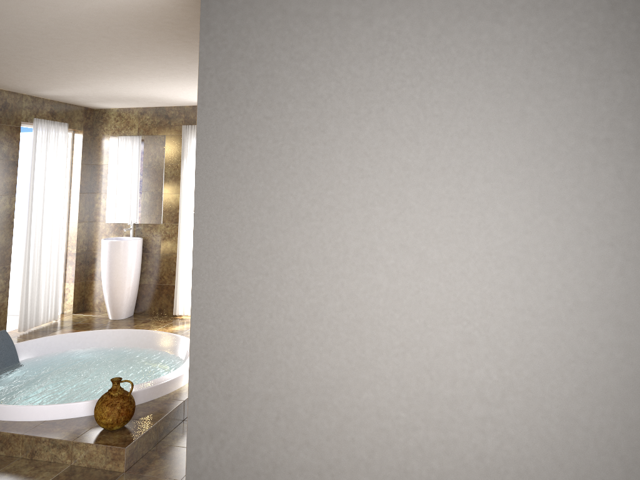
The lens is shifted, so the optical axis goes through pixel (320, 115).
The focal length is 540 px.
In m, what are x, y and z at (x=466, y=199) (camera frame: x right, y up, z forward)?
(0.57, -0.32, 2.09)

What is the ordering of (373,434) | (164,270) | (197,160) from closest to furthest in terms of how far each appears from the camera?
(373,434) < (197,160) < (164,270)

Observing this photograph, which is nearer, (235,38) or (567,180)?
(567,180)

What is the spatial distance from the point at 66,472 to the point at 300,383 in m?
1.74

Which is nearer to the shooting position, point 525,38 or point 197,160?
point 525,38

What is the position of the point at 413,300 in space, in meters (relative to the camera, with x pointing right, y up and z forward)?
(0.36, -0.72, 2.09)

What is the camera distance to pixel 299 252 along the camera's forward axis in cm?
222

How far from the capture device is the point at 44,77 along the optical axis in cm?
487

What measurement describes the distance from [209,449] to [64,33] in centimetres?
254

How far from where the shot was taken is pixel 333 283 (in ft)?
7.11

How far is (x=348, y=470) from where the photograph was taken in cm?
207

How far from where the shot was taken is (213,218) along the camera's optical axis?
2322mm

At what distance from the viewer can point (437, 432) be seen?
2013 mm

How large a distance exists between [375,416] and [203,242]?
3.18ft

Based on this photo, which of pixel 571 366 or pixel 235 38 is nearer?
pixel 571 366

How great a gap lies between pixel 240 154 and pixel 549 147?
1.25m

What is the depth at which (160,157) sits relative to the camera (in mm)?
6635

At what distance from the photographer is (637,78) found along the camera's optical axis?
2.00m

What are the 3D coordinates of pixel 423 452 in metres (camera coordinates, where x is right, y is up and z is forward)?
(0.39, -1.26, 2.01)

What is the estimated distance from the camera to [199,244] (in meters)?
2.32

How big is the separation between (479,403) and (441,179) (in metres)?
0.83

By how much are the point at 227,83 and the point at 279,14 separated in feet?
1.26

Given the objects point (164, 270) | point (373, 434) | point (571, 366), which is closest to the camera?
point (571, 366)
